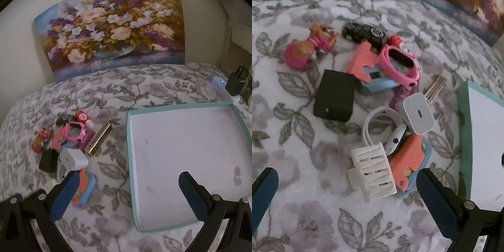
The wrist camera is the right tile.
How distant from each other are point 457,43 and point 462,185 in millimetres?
321

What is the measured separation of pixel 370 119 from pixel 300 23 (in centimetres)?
19.7

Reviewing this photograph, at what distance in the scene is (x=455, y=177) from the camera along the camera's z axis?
22.7 centimetres

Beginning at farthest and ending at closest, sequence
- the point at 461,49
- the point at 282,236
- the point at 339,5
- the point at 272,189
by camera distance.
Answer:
the point at 461,49 > the point at 339,5 > the point at 282,236 > the point at 272,189

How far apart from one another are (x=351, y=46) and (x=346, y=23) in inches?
2.17

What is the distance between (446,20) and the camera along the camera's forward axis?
0.37m

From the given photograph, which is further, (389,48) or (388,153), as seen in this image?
(389,48)

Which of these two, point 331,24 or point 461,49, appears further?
point 461,49

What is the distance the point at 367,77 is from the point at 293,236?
20.4cm

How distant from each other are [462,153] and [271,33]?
350 mm

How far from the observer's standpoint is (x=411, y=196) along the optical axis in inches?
7.70

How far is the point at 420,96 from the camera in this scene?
0.565ft

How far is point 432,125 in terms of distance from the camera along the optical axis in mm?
174

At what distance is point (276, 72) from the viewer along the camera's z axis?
0.18m

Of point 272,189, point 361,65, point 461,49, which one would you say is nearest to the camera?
point 272,189

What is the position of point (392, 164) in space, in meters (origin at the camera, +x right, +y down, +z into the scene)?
(0.017, 0.042, 0.181)

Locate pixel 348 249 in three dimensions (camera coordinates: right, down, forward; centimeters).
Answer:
(-2.5, 14.0, 15.1)

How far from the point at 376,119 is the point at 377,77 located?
0.05 m

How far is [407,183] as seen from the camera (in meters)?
0.18

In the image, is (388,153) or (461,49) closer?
(388,153)

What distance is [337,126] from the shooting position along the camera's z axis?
18.9cm

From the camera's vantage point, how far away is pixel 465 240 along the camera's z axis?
0.167ft

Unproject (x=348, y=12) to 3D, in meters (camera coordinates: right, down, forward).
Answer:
(-0.045, -0.208, 0.255)
